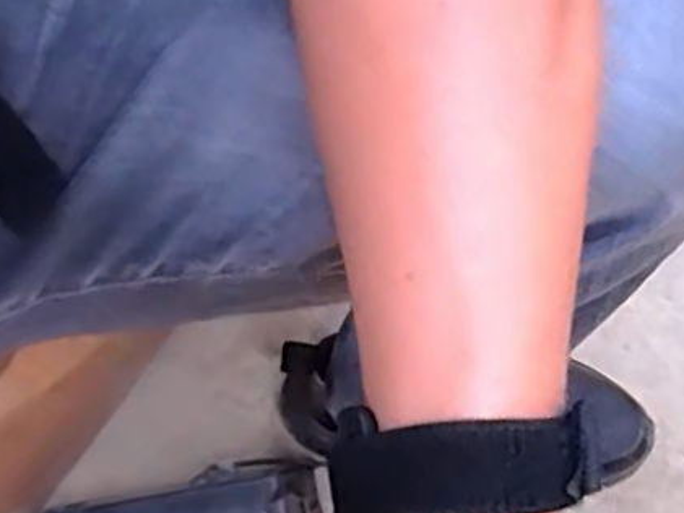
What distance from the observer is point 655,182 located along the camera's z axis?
0.27 meters

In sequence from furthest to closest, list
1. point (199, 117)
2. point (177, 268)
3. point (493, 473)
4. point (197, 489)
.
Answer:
point (197, 489), point (177, 268), point (199, 117), point (493, 473)

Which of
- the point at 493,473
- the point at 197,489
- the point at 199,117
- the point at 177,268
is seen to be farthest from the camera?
the point at 197,489

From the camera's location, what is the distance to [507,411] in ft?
0.66

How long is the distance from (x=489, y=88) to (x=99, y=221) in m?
0.21

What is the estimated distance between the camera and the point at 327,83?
0.792 ft

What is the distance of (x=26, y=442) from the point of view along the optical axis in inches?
23.37

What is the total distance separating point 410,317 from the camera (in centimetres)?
21.0

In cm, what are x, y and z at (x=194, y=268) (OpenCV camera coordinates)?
(-5.7, 0.5, 37.4)

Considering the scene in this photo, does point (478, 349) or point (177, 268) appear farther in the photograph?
point (177, 268)

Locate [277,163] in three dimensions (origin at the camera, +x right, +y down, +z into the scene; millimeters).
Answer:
(-21, -31, 320)

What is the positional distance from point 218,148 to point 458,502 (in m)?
0.18

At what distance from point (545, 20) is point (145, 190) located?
18.7 centimetres

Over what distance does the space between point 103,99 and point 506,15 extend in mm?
189

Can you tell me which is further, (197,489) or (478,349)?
(197,489)

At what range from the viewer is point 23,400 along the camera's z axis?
56.0 cm

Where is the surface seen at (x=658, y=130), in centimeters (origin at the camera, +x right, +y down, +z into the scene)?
(9.1, -3.6, 26.1)

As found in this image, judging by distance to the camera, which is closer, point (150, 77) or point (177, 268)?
point (150, 77)

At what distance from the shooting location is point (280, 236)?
13.08 inches

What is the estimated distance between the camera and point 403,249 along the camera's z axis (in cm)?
21.3

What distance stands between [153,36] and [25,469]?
1.270ft

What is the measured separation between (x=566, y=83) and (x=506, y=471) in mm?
91

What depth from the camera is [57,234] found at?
37.7 cm
